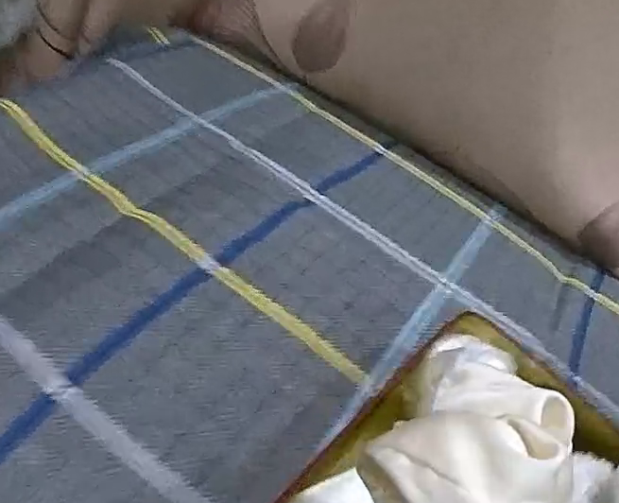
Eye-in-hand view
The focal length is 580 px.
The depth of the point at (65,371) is 225 mm.
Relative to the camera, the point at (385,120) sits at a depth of 477 mm.
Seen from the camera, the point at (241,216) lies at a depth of 341 mm.
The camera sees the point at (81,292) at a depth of 259 mm.
